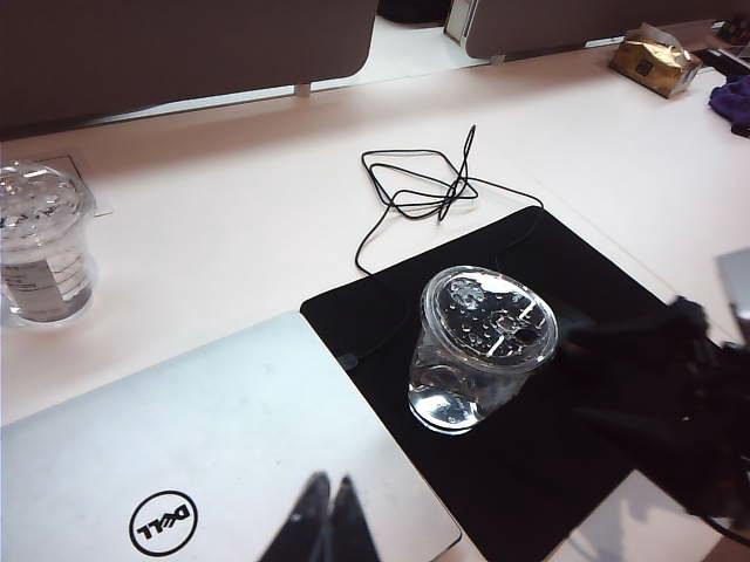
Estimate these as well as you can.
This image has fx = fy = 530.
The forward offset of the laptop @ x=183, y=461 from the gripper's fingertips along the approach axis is 195 millimeters.
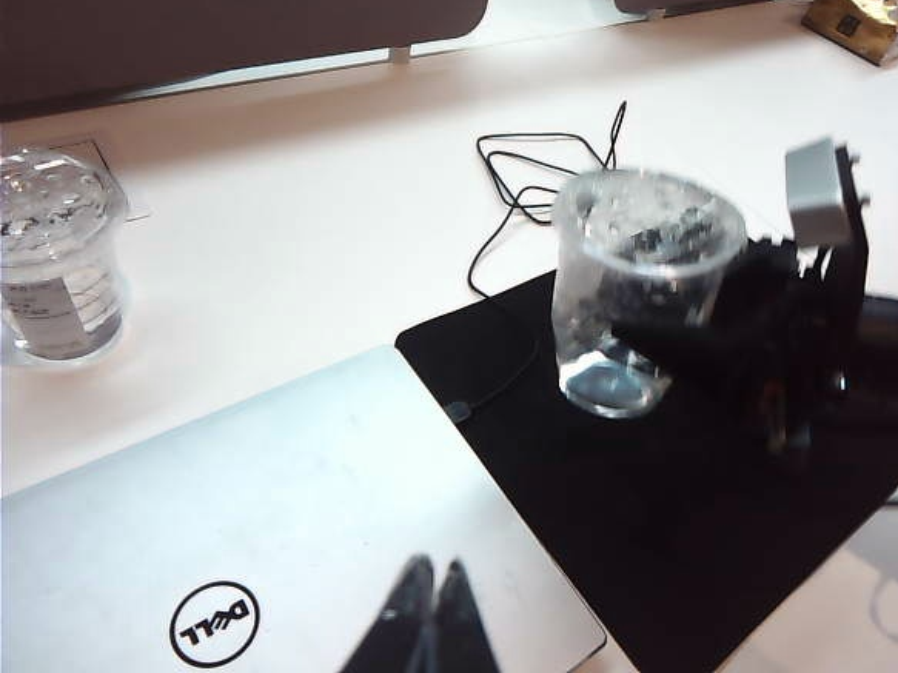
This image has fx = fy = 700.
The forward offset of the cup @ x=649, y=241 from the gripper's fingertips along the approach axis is 243 millimeters.
